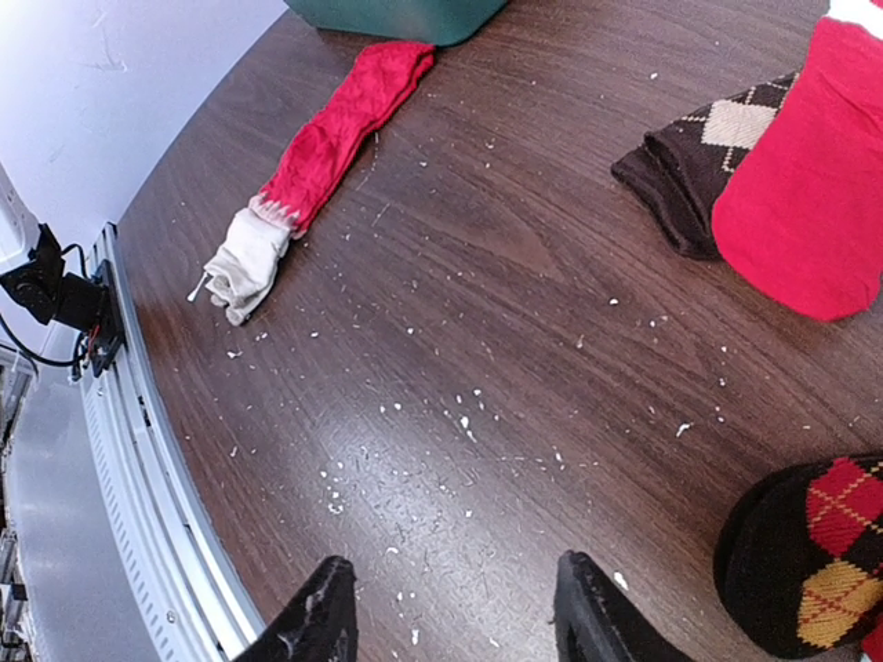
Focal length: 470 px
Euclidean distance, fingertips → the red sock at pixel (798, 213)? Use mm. Around 196 mm.
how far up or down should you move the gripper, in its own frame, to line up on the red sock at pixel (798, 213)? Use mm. Up: 69 mm.
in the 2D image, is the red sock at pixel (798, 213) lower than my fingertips No.
